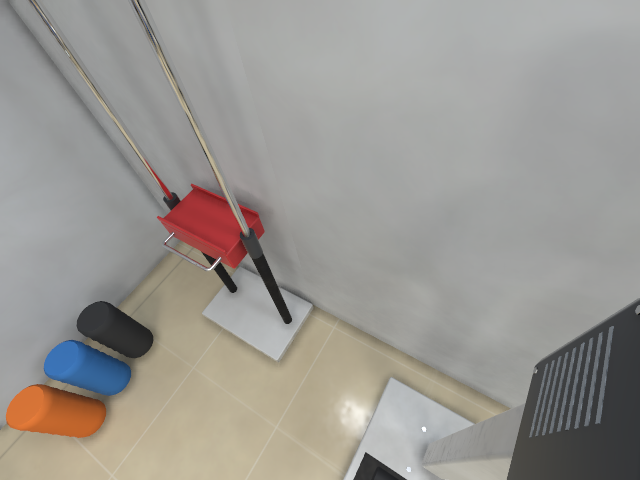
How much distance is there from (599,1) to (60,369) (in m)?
1.604

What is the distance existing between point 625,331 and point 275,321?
1.330 meters

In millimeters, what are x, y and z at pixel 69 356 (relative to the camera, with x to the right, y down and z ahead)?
(-892, 415, 1191)

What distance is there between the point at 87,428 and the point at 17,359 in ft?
1.326

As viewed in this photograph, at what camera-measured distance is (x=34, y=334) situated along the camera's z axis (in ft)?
4.464

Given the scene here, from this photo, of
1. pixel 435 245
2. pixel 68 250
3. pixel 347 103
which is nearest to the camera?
pixel 347 103

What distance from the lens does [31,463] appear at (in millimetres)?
1305

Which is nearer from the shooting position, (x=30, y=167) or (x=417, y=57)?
(x=417, y=57)

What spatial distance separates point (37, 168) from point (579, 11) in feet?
4.859

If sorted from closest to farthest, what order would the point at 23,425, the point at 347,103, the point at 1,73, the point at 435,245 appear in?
the point at 347,103, the point at 435,245, the point at 1,73, the point at 23,425

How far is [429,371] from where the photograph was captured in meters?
1.352

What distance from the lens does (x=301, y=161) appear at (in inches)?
30.90

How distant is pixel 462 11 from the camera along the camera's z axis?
1.306 feet

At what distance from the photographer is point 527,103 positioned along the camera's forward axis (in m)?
0.436

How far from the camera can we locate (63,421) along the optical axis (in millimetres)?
1180

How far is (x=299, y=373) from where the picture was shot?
55.04 inches

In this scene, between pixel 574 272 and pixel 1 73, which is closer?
pixel 574 272

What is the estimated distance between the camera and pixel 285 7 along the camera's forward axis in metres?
0.513

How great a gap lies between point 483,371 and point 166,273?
1516mm

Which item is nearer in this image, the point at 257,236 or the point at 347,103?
the point at 347,103

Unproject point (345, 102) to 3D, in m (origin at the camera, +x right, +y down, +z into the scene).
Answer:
(0.045, -0.242, 0.589)

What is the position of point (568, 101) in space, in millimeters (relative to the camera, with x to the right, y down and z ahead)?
(305, -170, 410)

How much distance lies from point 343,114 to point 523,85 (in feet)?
0.944
